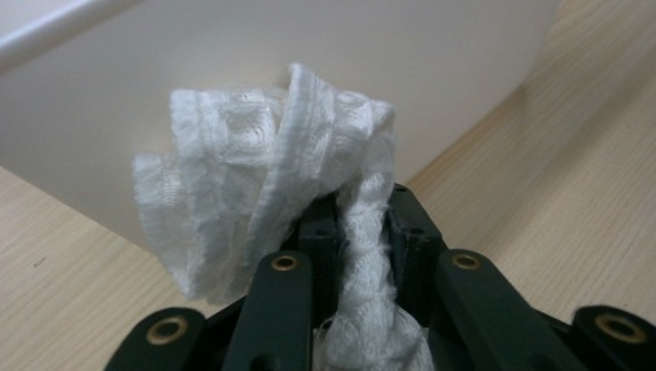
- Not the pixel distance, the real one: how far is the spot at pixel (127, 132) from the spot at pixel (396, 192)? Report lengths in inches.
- 2.8 inches.
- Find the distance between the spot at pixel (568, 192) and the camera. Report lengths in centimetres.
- 17.1 centimetres.
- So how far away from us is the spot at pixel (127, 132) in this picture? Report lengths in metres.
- 0.075 metres.
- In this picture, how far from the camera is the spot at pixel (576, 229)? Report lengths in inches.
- 6.3 inches.
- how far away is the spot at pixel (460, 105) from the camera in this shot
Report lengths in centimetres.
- 17.9 centimetres.
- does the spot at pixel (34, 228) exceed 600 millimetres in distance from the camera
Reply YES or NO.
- NO.
